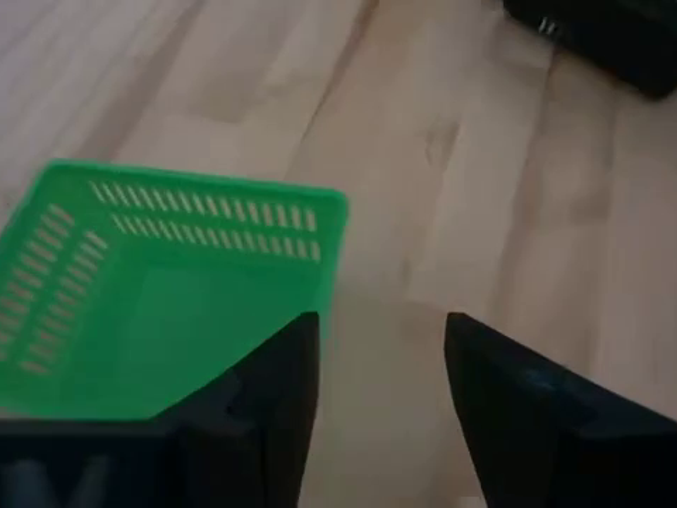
- What's the distance from my viewpoint to the spot at pixel (270, 439)?
- That's 6.0 cm.
- What's the distance from my viewpoint to the spot at pixel (254, 315)?
- That's 24.1 cm.
- What's the distance from my viewpoint to the spot at pixel (291, 265)?
- That's 24.8 cm.
- What's the distance from my viewpoint to the spot at pixel (257, 146)?
- That's 29.4 cm.
- What's the distance from my viewpoint to the spot at pixel (404, 398)?
- That's 21.6 cm.
